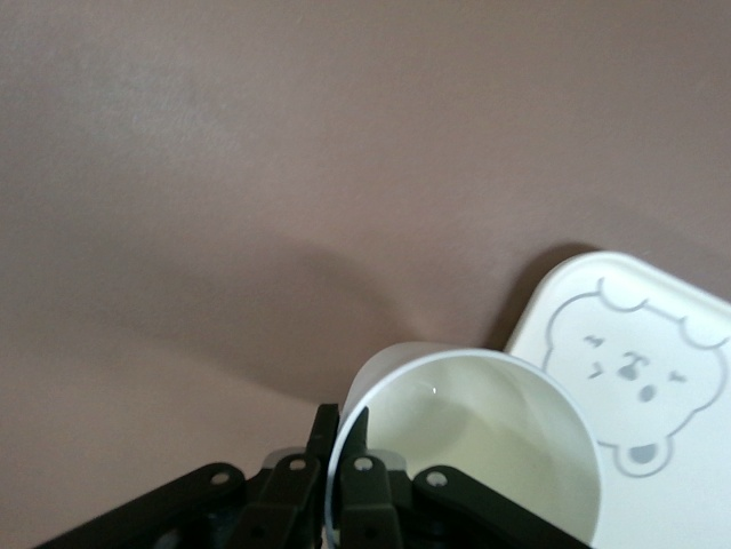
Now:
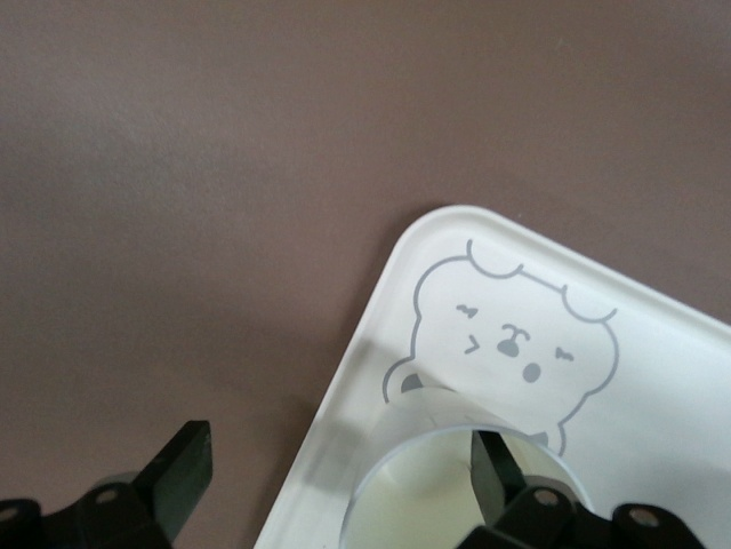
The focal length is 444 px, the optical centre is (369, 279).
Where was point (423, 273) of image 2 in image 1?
[556, 309]
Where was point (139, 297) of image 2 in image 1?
[291, 334]
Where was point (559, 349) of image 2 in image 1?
[673, 373]
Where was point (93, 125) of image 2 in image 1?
[242, 171]
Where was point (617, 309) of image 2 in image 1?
[729, 336]
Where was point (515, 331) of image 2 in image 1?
[636, 358]
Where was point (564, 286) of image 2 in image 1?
[684, 317]
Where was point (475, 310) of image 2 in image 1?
[601, 340]
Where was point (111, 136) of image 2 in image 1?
[260, 182]
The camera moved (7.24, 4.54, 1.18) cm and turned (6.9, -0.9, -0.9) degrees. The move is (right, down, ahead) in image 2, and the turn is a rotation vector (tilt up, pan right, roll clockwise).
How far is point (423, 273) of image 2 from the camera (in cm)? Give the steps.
In image 1: (556, 309)
Lens distortion: small
With the camera's turn undone = (556, 309) rotated by (-6.9, 0.9, 0.9) degrees = (566, 367)
Disparity in x = 566 - 423 = 143 px
Pixels from centre = 566 - 369 = 197 px
Depth = (focal length * move right - pixels from centre * move ahead) / disparity = (444 * 7.24 - 197 * 1.18) / 143 = (3214.56 - 232.46) / 143 = 2982.1 / 143 = 20.9 cm
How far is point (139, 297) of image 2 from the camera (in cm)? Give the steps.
In image 1: (291, 334)
Lens distortion: small
With the camera's turn undone = (291, 334) rotated by (-6.9, 0.9, 0.9) degrees = (295, 388)
Disparity in x = 295 - 139 = 156 px
Pixels from centre = 295 - 369 = -74 px
Depth = (focal length * move right - pixels from centre * move ahead) / disparity = (444 * 7.24 - (-74) * 1.18) / 156 = (3214.56 - (-87.32)) / 156 = 3301.88 / 156 = 21.2 cm
